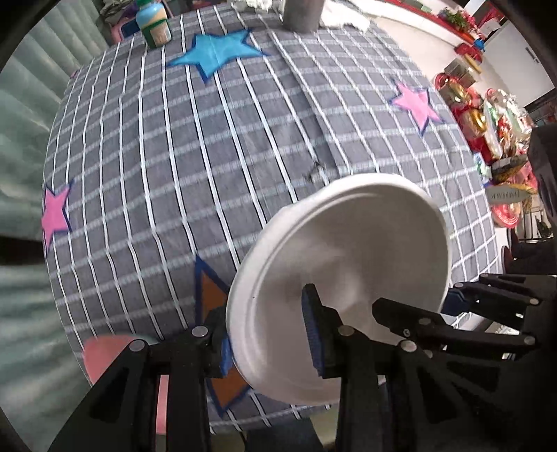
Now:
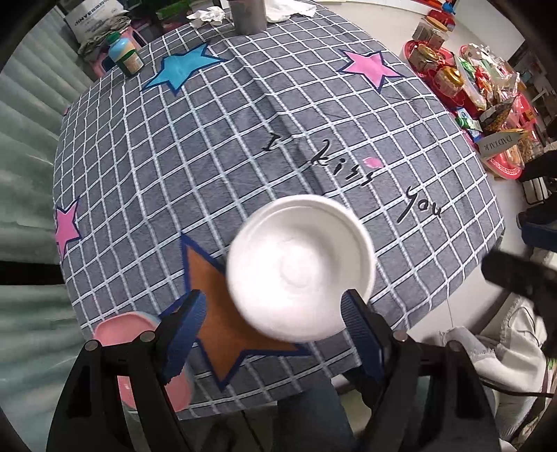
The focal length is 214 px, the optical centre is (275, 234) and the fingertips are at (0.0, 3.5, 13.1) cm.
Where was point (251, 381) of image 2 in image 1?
[253, 409]
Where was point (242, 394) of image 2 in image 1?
[241, 420]
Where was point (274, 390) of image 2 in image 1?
[274, 418]
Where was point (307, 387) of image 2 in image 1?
[304, 417]
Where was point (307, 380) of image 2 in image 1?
[307, 411]
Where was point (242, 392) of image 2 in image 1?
[241, 418]
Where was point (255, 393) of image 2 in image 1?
[255, 420]
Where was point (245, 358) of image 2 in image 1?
[249, 389]
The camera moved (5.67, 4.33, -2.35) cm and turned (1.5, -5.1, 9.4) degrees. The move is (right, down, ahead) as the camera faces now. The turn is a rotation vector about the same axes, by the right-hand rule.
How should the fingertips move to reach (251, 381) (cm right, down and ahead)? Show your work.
Same point in image 1: (253, 409)
Lens distortion: too large to triangulate
Estimated depth ≈ 21.7 cm
Right of the camera ≈ -3.0 cm
Down from the camera ≈ 18.1 cm
From the fingertips = (right, down, depth) − fingertips = (-3.0, 18.1, 21.7) − (0.0, 3.5, 13.1) = (-3.0, 14.6, 8.6) cm
Between the fingers? no
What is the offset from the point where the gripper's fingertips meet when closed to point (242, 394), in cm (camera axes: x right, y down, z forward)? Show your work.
Same point in image 1: (241, 420)
Lens distortion: too large to triangulate
Estimated depth ≈ 21.4 cm
Right of the camera ≈ -4.3 cm
Down from the camera ≈ 20.4 cm
From the fingertips = (right, down, depth) − fingertips = (-4.3, 20.4, 21.4) − (0.0, 3.5, 13.1) = (-4.3, 16.9, 8.3) cm
Between the fingers? no
